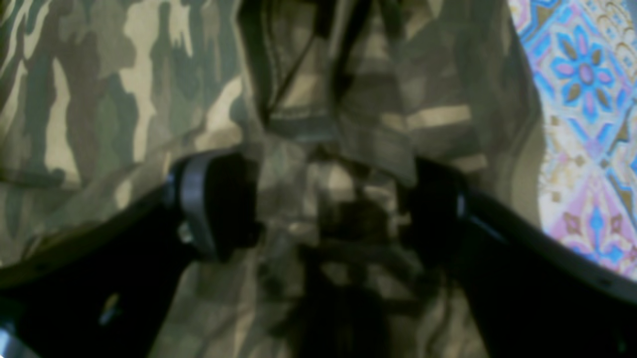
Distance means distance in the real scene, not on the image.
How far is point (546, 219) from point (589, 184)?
0.048 m

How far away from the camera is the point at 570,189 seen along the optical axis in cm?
19.7

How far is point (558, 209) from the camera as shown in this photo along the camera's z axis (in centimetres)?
19.4

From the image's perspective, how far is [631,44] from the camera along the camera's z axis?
220 mm

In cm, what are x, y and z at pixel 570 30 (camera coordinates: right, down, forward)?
(19.5, -11.6, 20.9)

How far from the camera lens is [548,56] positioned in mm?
203

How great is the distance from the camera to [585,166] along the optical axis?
0.659ft

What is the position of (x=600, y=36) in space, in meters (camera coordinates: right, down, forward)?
(0.225, -0.115, 0.214)

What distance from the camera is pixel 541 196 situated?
0.631 ft

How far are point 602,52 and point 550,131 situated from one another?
88mm

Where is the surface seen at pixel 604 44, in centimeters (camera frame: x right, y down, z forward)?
(22.8, -10.9, 21.4)

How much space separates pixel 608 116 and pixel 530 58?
0.081 m

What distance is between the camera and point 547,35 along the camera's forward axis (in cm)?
20.4

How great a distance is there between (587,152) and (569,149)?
0.056ft

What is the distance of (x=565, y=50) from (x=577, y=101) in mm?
40

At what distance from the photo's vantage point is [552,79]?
202mm

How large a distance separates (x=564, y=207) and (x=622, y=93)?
0.112 metres

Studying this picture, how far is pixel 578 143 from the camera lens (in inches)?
7.93
